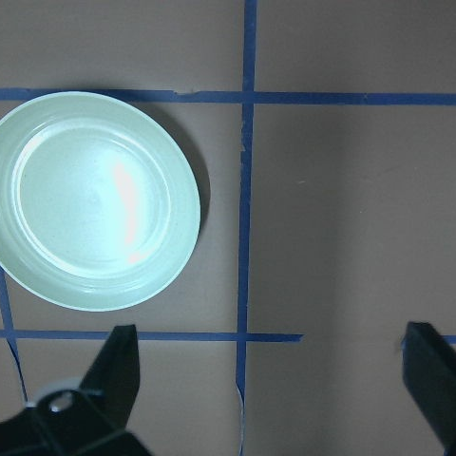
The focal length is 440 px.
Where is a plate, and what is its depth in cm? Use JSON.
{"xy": [84, 187], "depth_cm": 39.9}
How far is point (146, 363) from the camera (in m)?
0.466
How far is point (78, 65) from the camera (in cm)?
37.1
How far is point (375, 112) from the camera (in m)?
0.382
